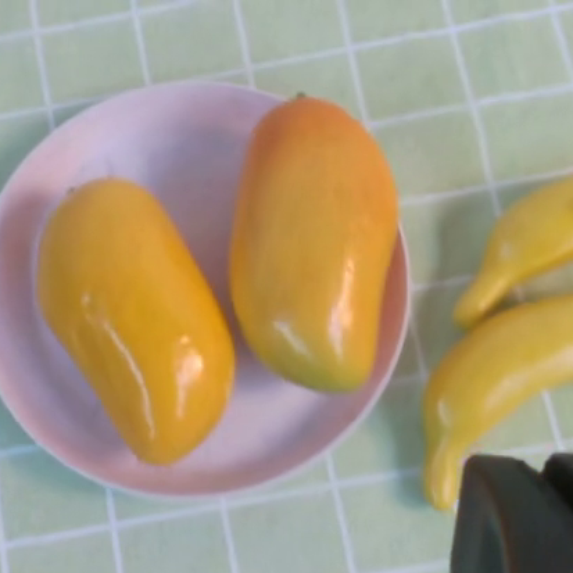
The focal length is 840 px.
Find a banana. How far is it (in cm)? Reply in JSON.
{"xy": [547, 343], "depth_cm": 32.8}
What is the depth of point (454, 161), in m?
0.384
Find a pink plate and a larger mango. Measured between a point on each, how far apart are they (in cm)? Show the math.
Pink plate: at (174, 138), depth ≈ 38.9 cm
Larger mango: at (126, 301), depth ≈ 32.1 cm
Gap across the image ≈ 8.1 cm
Depth gap = 38.9 - 32.1 = 6.8 cm
Straight-line distance = sqrt(gap across the image^2 + depth gap^2) = sqrt(8.1^2 + 6.8^2) = 10.6 cm
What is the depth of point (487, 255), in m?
0.354
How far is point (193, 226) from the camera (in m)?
0.384
